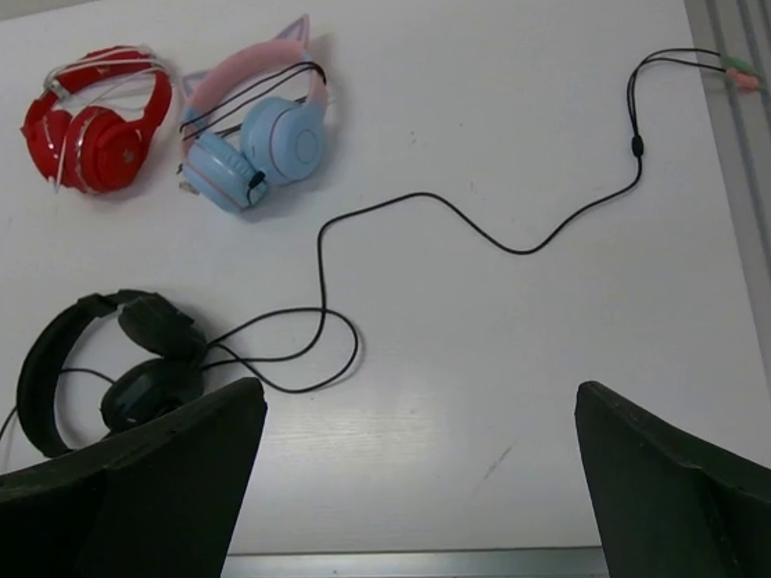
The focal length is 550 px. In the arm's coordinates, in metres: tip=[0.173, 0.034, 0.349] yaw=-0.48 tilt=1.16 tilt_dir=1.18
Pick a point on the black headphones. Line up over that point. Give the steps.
Black headphones: at (162, 384)
Going straight down, the gripper lands at: (512, 451)
Offset right in the picture ≈ -0.300 m
Offset up in the picture ≈ 0.057 m
Picture right, in the arm's axes = (cos(yaw), sin(yaw)) = (cos(-0.48), sin(-0.48)) = (0.887, -0.462)
Picture up, in the arm's axes = (-sin(yaw), cos(yaw)) = (0.462, 0.887)
Move = offset right * picture right + offset up * picture up = -0.300 * (0.887, -0.462) + 0.057 * (0.462, 0.887) = (-0.240, 0.189) m
New position = tip + move = (0.173, 0.034) + (-0.240, 0.189) = (-0.067, 0.223) m
Distance to move = sqrt((-0.240)^2 + 0.189^2) = 0.305 m
Lined up to begin with (within 0.02 m)? 0.305 >= 0.02, so no
